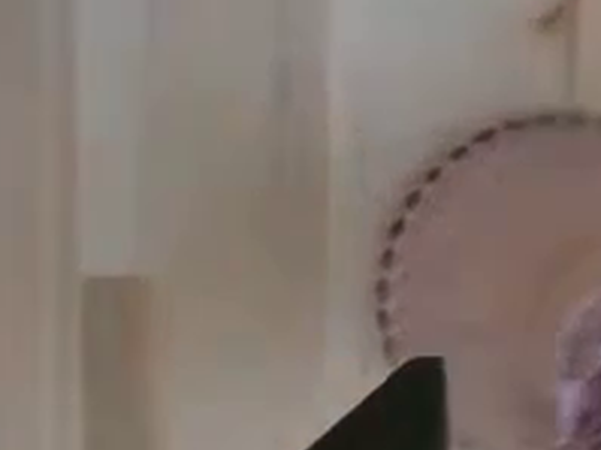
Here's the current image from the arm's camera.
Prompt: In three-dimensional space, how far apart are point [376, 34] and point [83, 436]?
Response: 88 millimeters

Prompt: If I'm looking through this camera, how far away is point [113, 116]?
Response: 178 millimeters

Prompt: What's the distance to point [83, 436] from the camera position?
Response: 185 millimeters

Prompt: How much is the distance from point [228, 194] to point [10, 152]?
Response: 37 millimeters

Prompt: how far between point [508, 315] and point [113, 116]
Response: 77 millimeters

